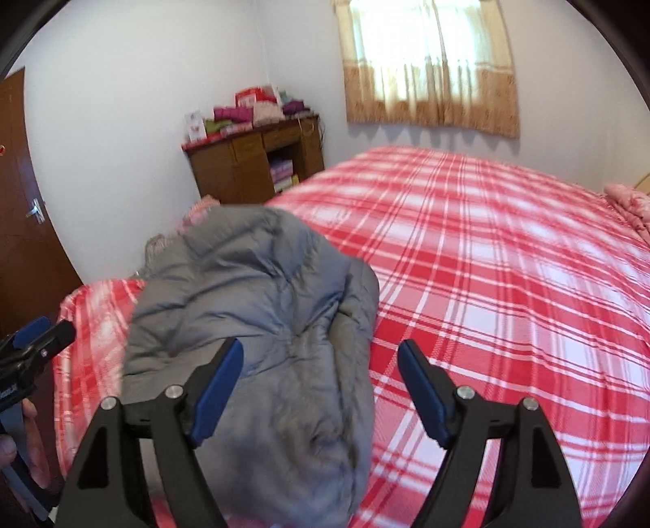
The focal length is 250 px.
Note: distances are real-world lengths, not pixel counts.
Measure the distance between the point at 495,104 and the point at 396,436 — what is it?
2.256 meters

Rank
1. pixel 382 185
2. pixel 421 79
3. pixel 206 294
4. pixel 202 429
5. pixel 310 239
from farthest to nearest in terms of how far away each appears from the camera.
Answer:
1. pixel 421 79
2. pixel 382 185
3. pixel 310 239
4. pixel 206 294
5. pixel 202 429

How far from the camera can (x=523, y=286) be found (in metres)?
0.297

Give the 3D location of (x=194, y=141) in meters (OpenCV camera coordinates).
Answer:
(-0.960, -1.055, 1.568)

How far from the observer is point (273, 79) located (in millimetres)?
2065

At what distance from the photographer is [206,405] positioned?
72 millimetres

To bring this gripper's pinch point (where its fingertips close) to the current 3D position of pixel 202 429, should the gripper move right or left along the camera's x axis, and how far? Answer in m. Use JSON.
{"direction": "left", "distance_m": 0.038}

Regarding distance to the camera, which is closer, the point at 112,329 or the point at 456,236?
the point at 112,329

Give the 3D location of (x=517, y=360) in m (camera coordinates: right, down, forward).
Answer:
(0.236, 0.099, 0.210)

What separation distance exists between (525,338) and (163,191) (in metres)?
2.198

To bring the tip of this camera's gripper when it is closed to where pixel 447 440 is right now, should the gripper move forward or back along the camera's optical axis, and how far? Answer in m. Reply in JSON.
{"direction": "back", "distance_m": 0.071}

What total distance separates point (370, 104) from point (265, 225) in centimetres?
219.1

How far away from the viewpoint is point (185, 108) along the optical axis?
4.980 ft

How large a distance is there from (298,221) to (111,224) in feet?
6.110

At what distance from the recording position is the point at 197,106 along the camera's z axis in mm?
1598

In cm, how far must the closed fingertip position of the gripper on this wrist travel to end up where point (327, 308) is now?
11.5

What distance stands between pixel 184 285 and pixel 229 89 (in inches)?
97.38

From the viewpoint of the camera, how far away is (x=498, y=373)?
208 millimetres

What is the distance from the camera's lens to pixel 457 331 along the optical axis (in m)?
0.268

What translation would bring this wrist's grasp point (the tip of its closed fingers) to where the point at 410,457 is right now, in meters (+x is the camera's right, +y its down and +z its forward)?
(0.078, 0.117, 0.030)

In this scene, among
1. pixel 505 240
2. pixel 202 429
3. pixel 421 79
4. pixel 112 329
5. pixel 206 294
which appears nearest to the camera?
pixel 202 429

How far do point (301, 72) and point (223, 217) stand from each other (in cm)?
257.1

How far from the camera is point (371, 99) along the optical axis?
175.8 centimetres

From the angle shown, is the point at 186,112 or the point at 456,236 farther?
the point at 186,112

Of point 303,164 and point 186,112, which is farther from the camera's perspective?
point 303,164

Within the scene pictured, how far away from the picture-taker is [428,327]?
284 millimetres

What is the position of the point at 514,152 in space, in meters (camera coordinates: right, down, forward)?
(1.654, -1.043, 1.393)
